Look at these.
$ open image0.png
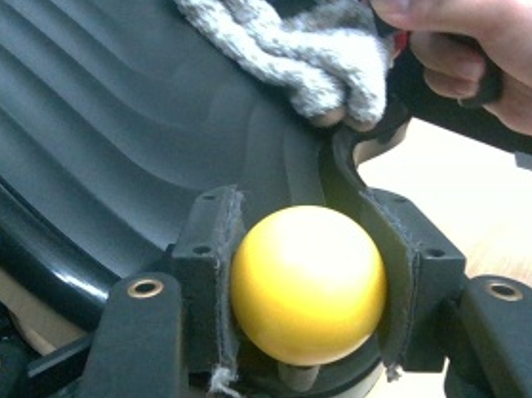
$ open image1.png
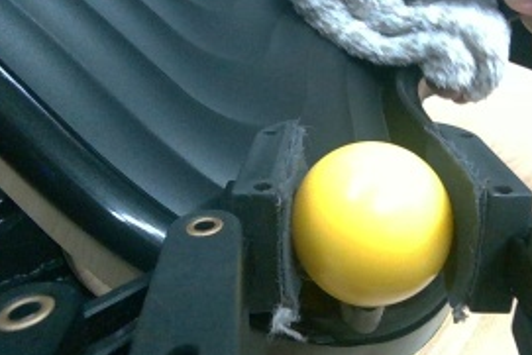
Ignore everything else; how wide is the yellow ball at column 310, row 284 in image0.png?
3.4 cm
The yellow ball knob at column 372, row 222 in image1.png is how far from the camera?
8.0 cm
